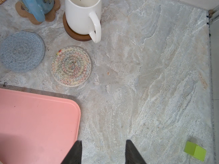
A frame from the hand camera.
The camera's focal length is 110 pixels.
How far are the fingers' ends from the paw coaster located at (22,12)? It's 0.383 meters.
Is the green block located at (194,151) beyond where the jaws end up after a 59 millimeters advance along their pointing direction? yep
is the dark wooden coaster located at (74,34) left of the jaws yep
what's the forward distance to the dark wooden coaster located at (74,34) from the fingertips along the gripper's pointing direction 0.278 meters ahead.
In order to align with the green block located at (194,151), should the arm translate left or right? Right, no doubt.
